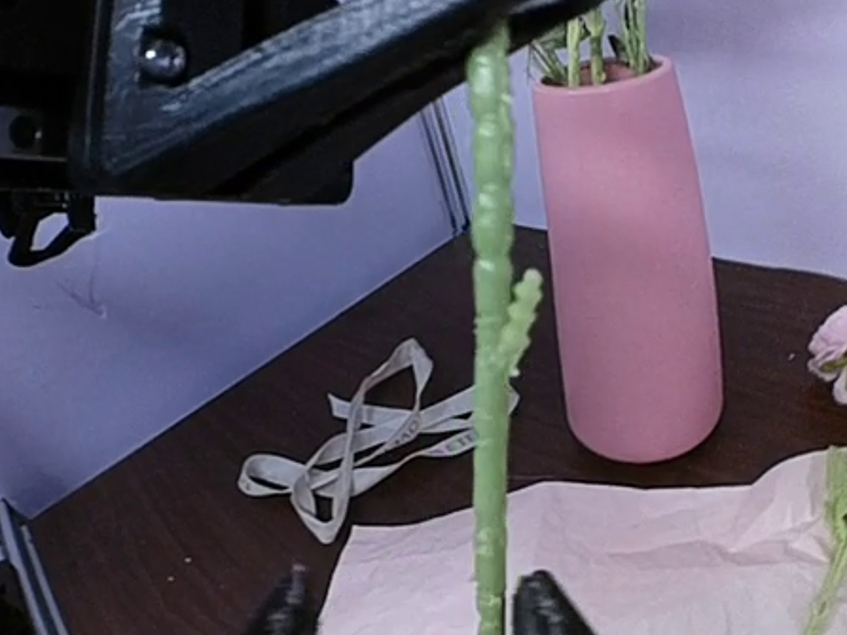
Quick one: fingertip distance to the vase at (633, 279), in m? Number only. 0.307
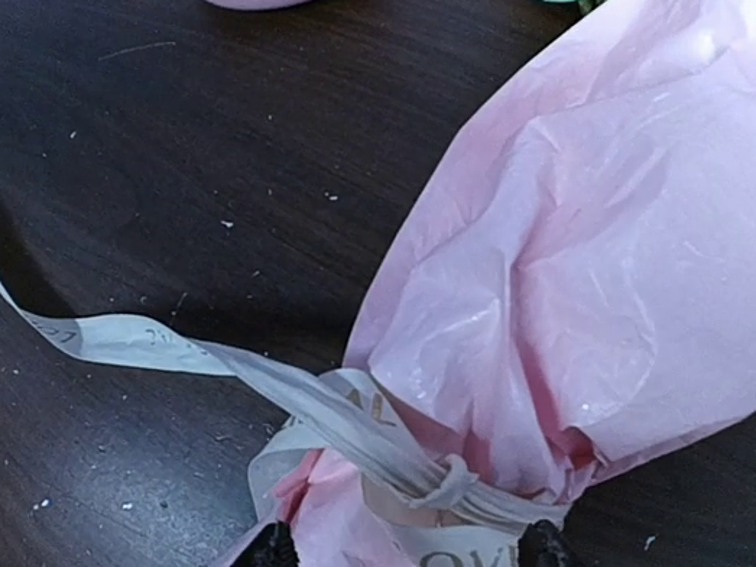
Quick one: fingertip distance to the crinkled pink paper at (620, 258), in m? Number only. 0.082
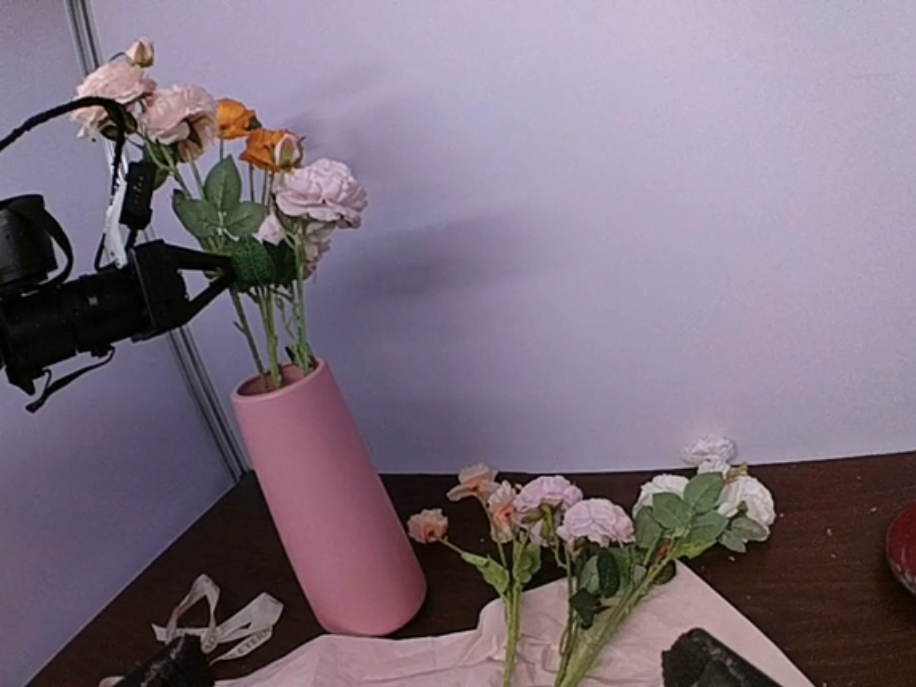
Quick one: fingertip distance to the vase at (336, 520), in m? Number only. 0.373
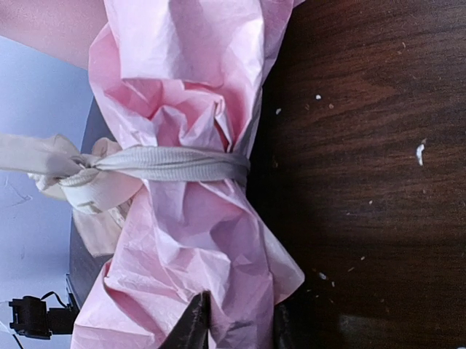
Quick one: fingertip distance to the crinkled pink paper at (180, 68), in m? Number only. 0.090
